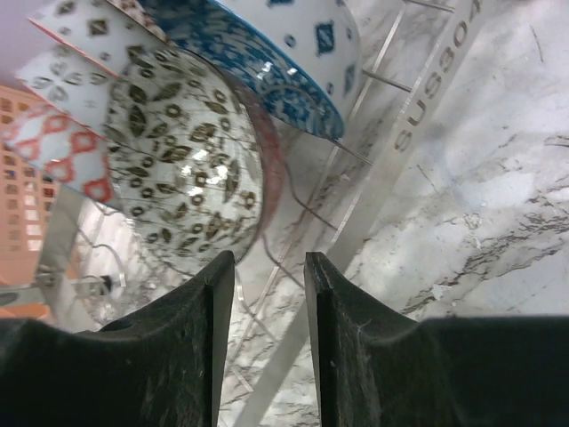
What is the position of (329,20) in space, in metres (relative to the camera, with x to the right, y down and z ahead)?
(0.016, -0.071, 0.128)

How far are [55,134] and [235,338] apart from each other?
0.196m

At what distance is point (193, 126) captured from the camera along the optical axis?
0.675 feet

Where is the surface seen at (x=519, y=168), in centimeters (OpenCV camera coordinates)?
(11.9, -2.4, 17.6)

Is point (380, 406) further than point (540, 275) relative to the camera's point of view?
No

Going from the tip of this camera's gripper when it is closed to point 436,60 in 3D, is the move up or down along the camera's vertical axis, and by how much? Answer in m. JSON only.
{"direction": "up", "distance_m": 0.078}

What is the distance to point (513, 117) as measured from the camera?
0.179 m

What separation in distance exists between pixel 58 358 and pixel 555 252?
200 mm

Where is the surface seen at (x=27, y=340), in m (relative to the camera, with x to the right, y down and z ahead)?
(-0.025, 0.012, 0.033)

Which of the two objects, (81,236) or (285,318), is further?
(81,236)

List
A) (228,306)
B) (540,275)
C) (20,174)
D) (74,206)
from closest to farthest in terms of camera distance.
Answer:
(228,306), (540,275), (74,206), (20,174)

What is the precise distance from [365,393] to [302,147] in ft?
0.701

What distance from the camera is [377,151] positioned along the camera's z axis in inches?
8.74

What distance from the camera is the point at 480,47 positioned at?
0.189 meters

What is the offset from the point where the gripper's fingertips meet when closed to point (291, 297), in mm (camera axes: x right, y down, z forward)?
(10, 42, 107)

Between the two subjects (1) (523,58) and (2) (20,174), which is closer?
(1) (523,58)

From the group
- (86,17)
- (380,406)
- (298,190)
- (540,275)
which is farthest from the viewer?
(298,190)

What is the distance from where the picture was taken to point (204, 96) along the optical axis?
0.636ft

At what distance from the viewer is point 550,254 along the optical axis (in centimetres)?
16.7

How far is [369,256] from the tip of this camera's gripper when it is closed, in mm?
94

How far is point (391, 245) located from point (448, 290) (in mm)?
40

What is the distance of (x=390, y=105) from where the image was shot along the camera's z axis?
0.717 feet

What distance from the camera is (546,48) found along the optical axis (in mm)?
172

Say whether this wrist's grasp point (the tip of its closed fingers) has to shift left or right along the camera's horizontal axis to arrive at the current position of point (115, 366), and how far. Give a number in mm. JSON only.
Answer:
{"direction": "left", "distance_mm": 17}

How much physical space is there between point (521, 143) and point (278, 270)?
0.172 m

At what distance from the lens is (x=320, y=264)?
0.403 ft

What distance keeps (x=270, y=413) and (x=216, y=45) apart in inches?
10.15
